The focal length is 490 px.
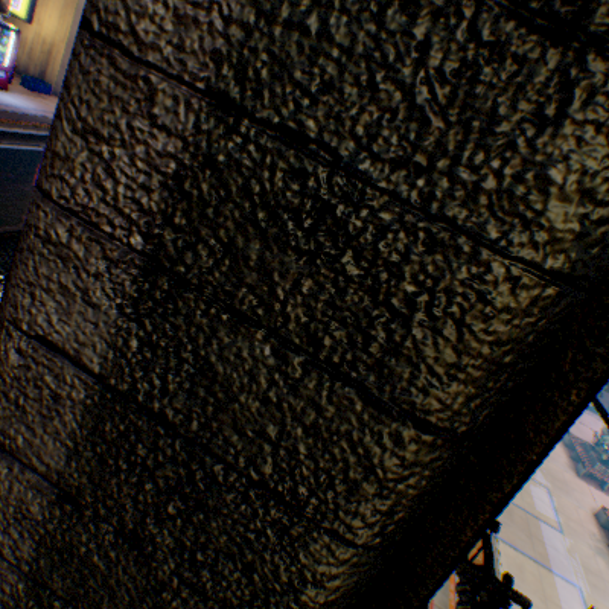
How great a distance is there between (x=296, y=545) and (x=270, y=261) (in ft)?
2.45

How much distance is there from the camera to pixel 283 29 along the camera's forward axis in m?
0.98

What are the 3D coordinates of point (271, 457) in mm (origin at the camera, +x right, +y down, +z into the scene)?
(-83, 383, 1236)

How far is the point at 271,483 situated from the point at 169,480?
0.30 metres

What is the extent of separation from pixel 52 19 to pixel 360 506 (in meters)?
23.4

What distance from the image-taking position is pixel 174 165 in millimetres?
1116

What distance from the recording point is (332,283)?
42.6 inches

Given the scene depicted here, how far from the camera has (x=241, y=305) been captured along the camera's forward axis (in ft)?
3.79

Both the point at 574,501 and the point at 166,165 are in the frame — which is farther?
the point at 574,501

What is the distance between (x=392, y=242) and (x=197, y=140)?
0.49 m

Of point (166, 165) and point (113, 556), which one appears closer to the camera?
point (166, 165)

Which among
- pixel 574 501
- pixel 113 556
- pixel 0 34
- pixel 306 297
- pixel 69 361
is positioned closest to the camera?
pixel 306 297

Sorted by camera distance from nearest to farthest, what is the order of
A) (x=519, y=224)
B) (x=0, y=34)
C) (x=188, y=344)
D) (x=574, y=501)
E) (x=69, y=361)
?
(x=519, y=224), (x=188, y=344), (x=69, y=361), (x=0, y=34), (x=574, y=501)

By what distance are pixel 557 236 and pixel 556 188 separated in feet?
0.31

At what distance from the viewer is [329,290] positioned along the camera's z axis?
109cm

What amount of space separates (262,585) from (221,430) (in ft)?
1.51

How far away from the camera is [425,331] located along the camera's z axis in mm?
1049

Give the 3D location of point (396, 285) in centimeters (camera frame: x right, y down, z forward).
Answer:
(20, -4, 104)

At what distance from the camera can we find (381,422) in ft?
3.71

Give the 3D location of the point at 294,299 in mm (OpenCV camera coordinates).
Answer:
(-23, -14, 1115)

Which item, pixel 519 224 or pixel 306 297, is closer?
pixel 519 224

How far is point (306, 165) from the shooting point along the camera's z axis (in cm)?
103

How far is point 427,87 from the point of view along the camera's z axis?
93 cm
